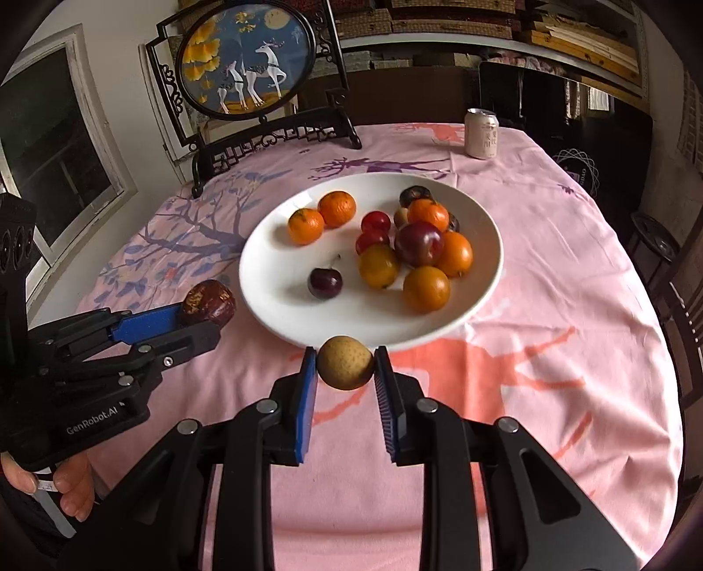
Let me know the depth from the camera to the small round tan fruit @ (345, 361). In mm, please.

The camera is 109mm from the small round tan fruit @ (345, 361).

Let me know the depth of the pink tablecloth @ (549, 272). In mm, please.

The camera is 213mm from the pink tablecloth @ (549, 272).

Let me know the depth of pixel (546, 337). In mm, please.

The camera is 175mm from pixel (546, 337).

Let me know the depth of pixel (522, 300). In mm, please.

The camera is 204mm from pixel (522, 300).

